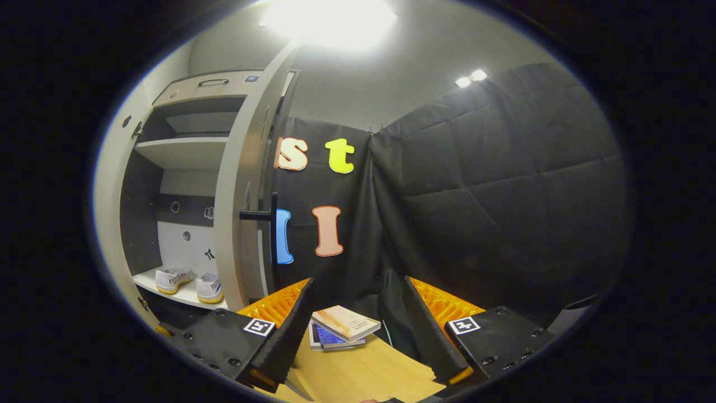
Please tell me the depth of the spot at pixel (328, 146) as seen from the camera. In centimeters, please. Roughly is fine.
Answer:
108 cm
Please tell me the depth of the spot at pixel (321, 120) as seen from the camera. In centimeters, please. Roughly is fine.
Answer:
110 cm
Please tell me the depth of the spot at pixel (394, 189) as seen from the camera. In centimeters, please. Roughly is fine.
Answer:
99 cm
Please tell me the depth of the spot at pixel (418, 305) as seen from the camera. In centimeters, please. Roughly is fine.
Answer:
10 cm
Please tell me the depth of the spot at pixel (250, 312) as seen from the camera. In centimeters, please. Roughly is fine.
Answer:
8 cm
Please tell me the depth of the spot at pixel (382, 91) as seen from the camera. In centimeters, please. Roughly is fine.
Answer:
128 cm
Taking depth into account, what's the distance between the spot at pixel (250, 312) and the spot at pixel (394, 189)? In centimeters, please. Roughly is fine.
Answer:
97 cm
